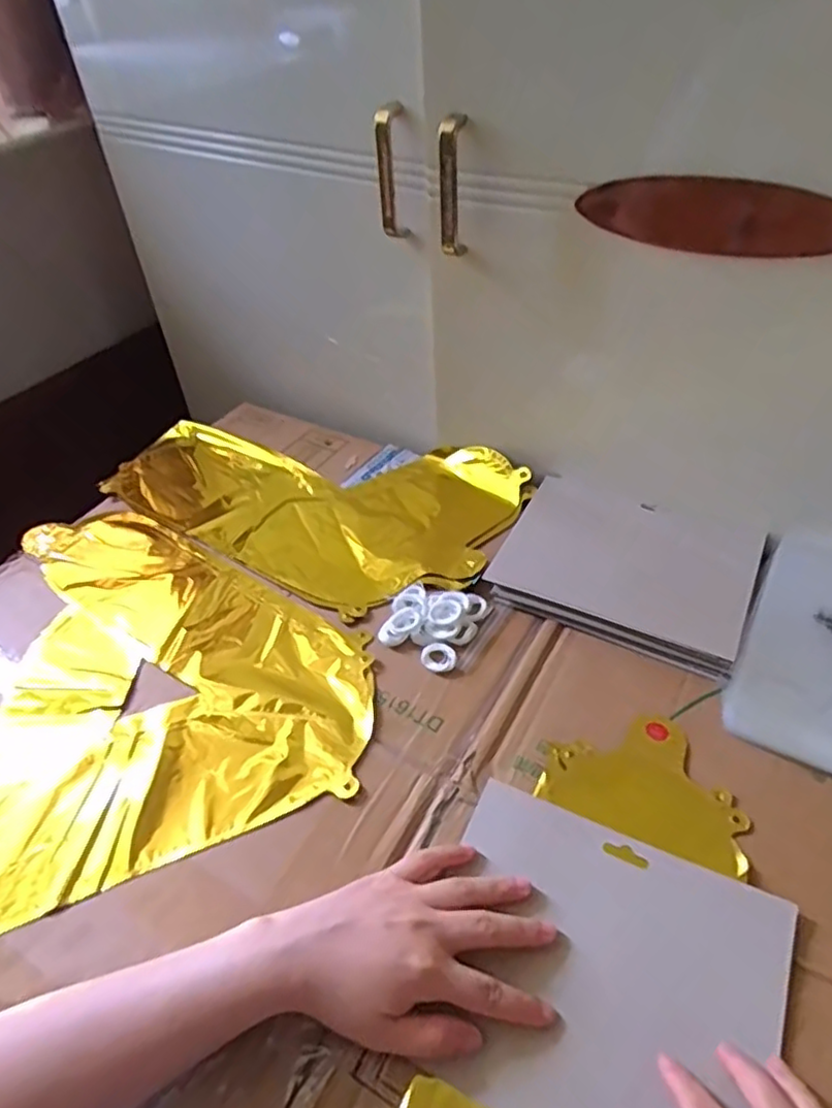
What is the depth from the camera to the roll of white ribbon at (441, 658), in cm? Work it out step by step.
Edges: (420, 659), (458, 659)
True size across the line of sight ≈ 3.0 cm
Size in pixels = 458 - 420 = 38 px
Focal length ≈ 680 px
Depth = focal length * true size / size in pixels = 680 * 3.0 / 38 = 53.7 cm
